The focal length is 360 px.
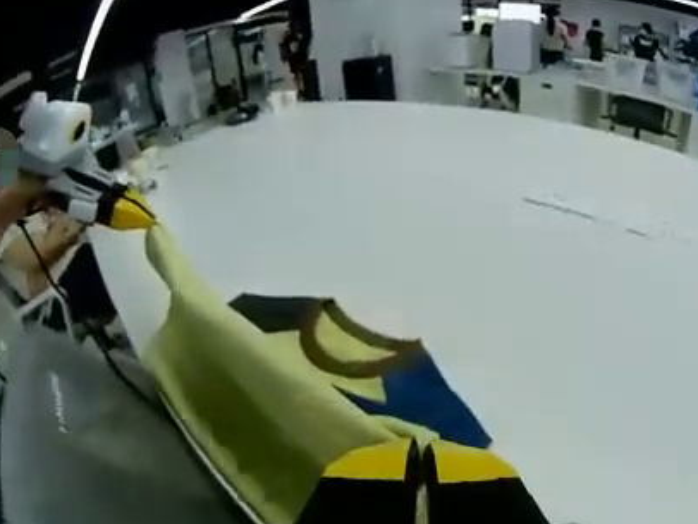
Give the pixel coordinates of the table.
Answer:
(654, 299)

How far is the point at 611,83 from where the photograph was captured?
1.613 metres

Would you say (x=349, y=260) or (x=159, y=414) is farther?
(x=349, y=260)

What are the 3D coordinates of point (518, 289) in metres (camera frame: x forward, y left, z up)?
(0.371, -0.186, -0.030)

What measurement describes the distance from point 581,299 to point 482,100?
333.5 centimetres

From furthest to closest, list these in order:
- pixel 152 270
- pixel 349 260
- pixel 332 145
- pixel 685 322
pixel 332 145
pixel 152 270
pixel 349 260
pixel 685 322

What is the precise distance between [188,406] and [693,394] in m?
0.466

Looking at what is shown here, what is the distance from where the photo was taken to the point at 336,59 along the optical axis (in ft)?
9.796

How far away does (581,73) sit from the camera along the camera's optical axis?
2.089 meters

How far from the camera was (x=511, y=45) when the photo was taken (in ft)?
6.455

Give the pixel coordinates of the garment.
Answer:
[250,375]

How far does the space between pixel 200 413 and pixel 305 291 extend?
0.202 meters

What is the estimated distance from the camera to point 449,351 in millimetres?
321

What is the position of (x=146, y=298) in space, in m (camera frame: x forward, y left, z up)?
(0.508, 0.320, -0.050)

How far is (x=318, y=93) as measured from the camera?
3.392 meters

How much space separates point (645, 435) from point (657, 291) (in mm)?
207

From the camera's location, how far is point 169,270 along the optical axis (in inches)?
11.78

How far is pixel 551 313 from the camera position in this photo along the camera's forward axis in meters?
0.329

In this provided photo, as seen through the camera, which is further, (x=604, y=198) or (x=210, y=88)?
(x=210, y=88)
